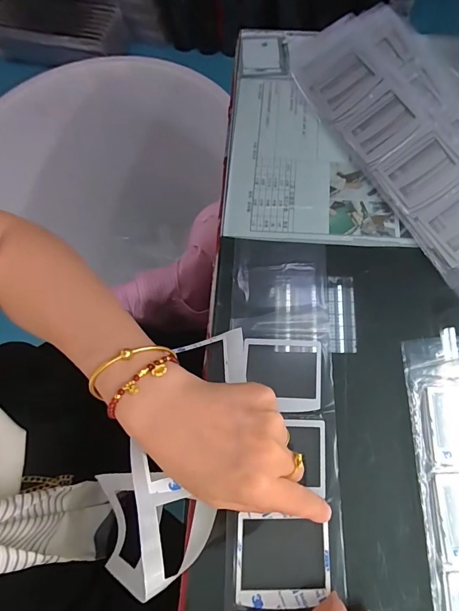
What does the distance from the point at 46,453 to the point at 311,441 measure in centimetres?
29.4

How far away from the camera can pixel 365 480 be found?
26.5cm

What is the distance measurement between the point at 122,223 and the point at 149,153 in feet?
0.708

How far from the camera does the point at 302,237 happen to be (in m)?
0.357

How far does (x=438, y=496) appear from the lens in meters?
0.245

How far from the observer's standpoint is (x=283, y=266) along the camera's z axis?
344 mm

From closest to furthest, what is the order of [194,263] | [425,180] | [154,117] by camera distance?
1. [425,180]
2. [194,263]
3. [154,117]

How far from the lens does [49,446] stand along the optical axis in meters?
0.422

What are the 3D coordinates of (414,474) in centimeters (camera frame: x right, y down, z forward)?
(14.5, 13.3, 26.0)

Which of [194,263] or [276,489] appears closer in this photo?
[276,489]

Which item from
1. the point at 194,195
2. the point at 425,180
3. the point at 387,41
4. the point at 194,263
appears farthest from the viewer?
the point at 194,195

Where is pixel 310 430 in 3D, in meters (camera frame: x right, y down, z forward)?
(0.066, 0.101, 0.283)

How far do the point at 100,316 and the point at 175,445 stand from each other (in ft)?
0.417

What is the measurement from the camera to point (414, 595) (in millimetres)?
228

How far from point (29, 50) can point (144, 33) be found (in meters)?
0.494

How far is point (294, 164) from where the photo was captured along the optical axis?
0.395m

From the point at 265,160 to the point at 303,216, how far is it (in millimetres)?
81

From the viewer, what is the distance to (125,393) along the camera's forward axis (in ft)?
0.799

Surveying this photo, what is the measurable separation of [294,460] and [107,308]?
184 mm

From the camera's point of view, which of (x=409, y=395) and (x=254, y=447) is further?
(x=409, y=395)

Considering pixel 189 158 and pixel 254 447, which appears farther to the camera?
pixel 189 158

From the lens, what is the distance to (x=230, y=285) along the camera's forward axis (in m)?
0.347

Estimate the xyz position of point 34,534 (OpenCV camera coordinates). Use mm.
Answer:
(-160, 195, 332)
